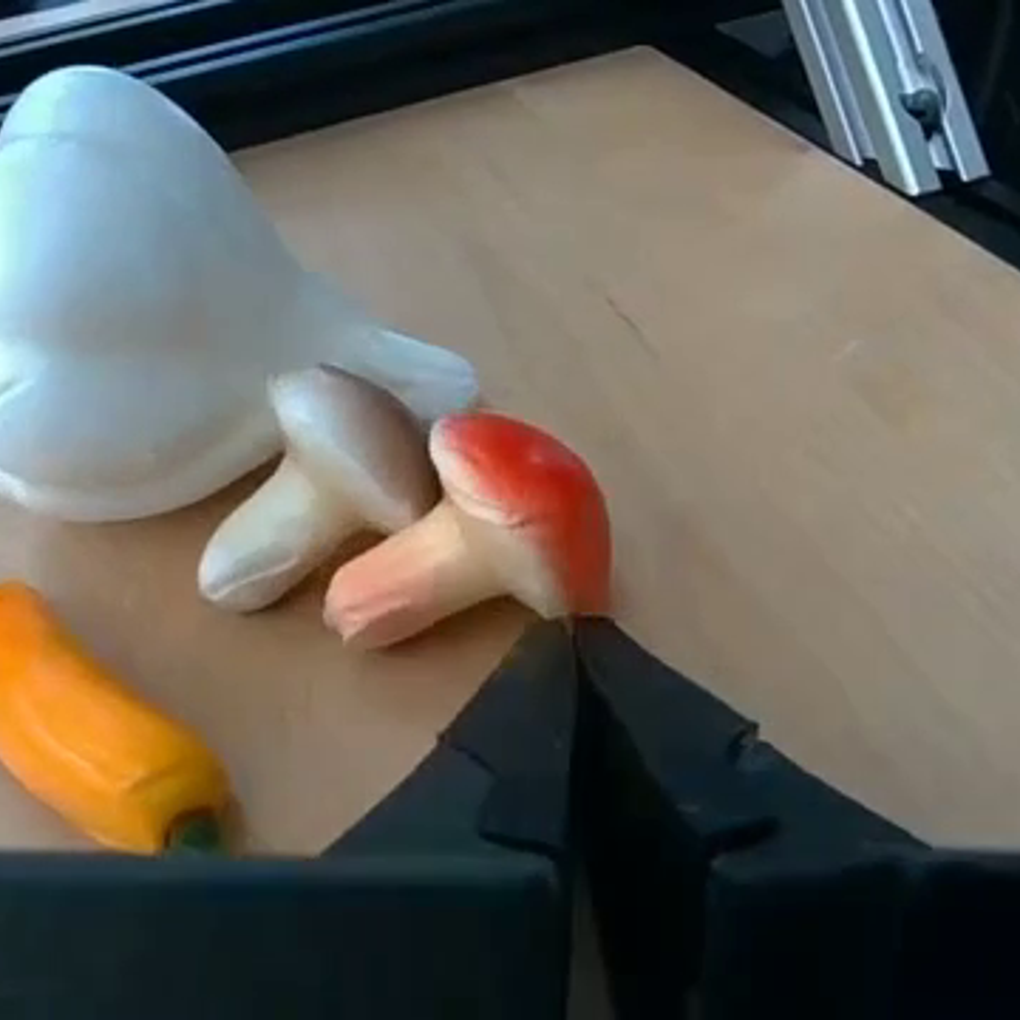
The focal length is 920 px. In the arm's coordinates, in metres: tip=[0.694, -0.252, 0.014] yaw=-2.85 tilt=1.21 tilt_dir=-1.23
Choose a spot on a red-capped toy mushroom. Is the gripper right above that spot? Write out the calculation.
Red-capped toy mushroom: at (477, 539)
Spot straight below the gripper: (571, 679)
Error right in the image ~ -0.008 m
Error up in the image ~ 0.007 m
Image right, in the arm's axes = (cos(yaw), sin(yaw)) = (cos(-2.85), sin(-2.85)) = (-0.958, -0.287)
Image up, in the arm's axes = (-sin(yaw), cos(yaw)) = (0.287, -0.958)
Move = error right * image right + error up * image up = -0.008 * (-0.958, -0.287) + 0.007 * (0.287, -0.958) = (0.010, -0.004) m
New position = tip + move = (0.694, -0.252) + (0.010, -0.004) = (0.704, -0.256) m
Distance to move = sqrt(0.010**2 + (-0.004)**2) = 0.011 m
Lined up (within 0.02 m)? 0.011 < 0.02, so yes
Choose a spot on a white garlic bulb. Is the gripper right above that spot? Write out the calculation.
White garlic bulb: at (111, 335)
Spot straight below the gripper: (571, 679)
Error right in the image ~ -0.052 m
Error up in the image ~ 0.031 m
Image right, in the arm's axes = (cos(yaw), sin(yaw)) = (cos(-2.85), sin(-2.85)) = (-0.958, -0.287)
Image up, in the arm's axes = (-sin(yaw), cos(yaw)) = (0.287, -0.958)
Move = error right * image right + error up * image up = -0.052 * (-0.958, -0.287) + 0.031 * (0.287, -0.958) = (0.059, -0.015) m
New position = tip + move = (0.694, -0.252) + (0.059, -0.015) = (0.753, -0.267) m
Distance to move = sqrt(0.059**2 + (-0.015)**2) = 0.061 m
Lined up (within 0.02 m)? 0.061 >= 0.02, so no
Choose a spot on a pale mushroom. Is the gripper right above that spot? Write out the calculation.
Pale mushroom: at (304, 488)
Spot straight below the gripper: (571, 679)
Error right in the image ~ -0.031 m
Error up in the image ~ 0.020 m
Image right, in the arm's axes = (cos(yaw), sin(yaw)) = (cos(-2.85), sin(-2.85)) = (-0.958, -0.287)
Image up, in the arm's axes = (-sin(yaw), cos(yaw)) = (0.287, -0.958)
Move = error right * image right + error up * image up = -0.031 * (-0.958, -0.287) + 0.020 * (0.287, -0.958) = (0.035, -0.010) m
New position = tip + move = (0.694, -0.252) + (0.035, -0.010) = (0.729, -0.262) m
Distance to move = sqrt(0.035**2 + (-0.010)**2) = 0.036 m
Lined up (within 0.02 m)? 0.036 >= 0.02, so no
